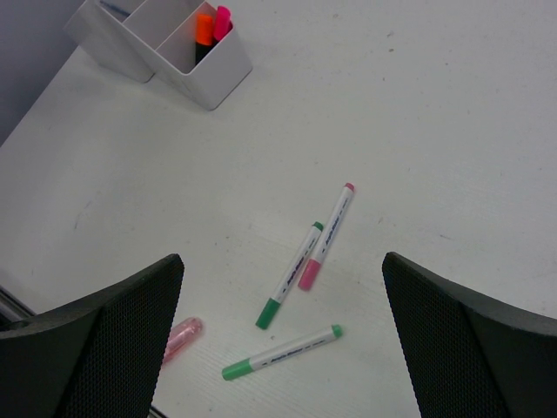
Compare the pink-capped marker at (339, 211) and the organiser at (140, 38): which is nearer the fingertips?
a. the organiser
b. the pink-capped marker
b
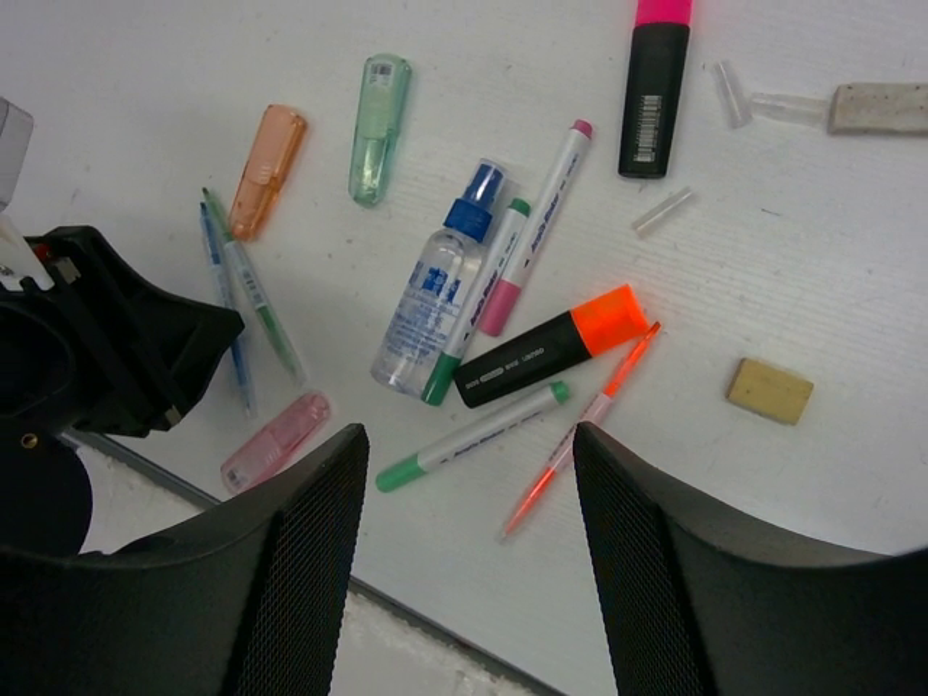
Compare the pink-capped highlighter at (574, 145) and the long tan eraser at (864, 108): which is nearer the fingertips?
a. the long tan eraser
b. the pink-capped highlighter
b
